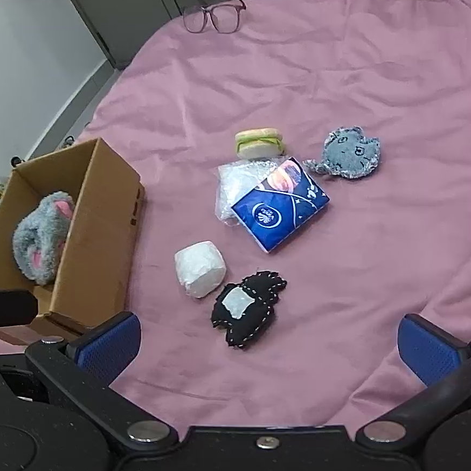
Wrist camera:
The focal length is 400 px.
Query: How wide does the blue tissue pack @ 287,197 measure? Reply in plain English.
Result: The breadth of the blue tissue pack @ 287,197 is about 7 cm.
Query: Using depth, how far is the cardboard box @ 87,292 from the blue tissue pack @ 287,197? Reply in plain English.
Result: The cardboard box @ 87,292 and the blue tissue pack @ 287,197 are 20 cm apart.
